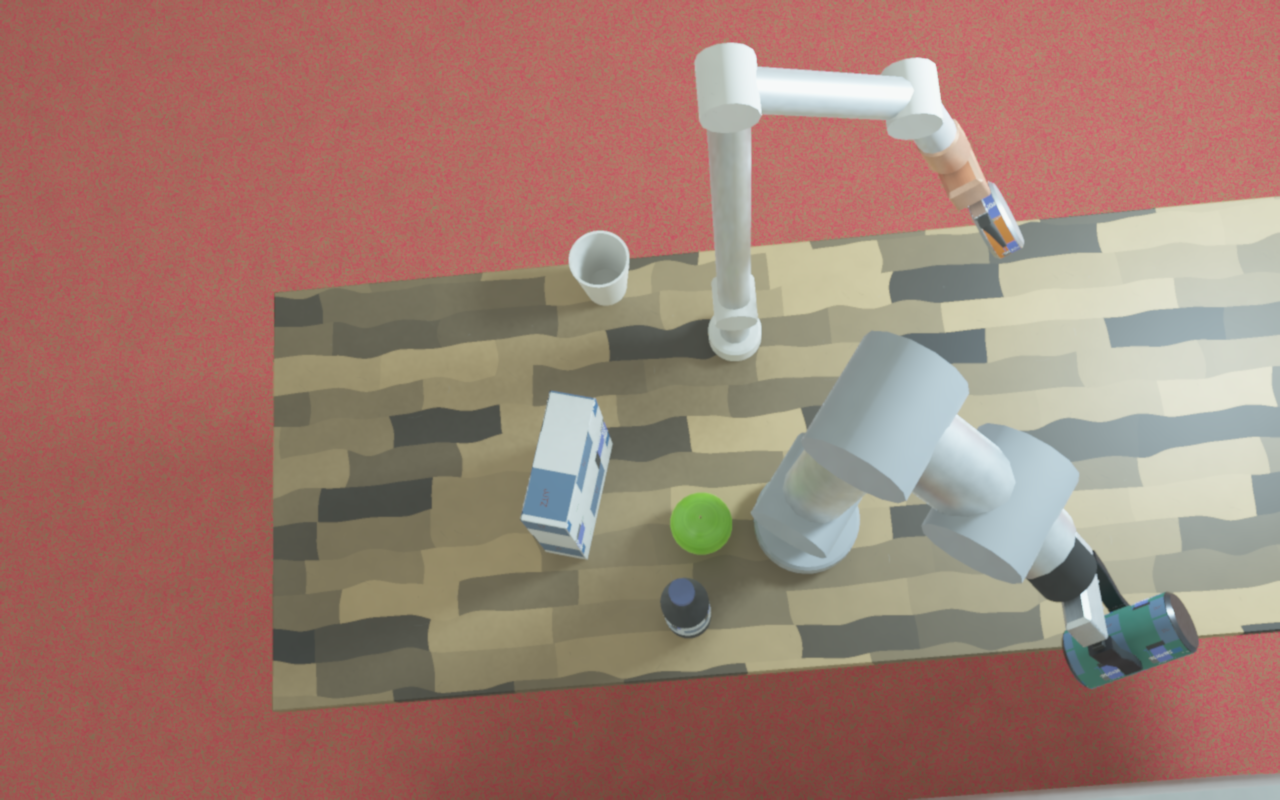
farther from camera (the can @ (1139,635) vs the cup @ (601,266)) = the cup
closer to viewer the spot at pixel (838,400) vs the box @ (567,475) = the spot at pixel (838,400)
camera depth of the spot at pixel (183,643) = 2.53 m
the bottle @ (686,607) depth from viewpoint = 1.59 m
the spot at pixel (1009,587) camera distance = 1.76 m
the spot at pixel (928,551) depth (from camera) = 1.78 m
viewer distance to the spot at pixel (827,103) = 1.26 m
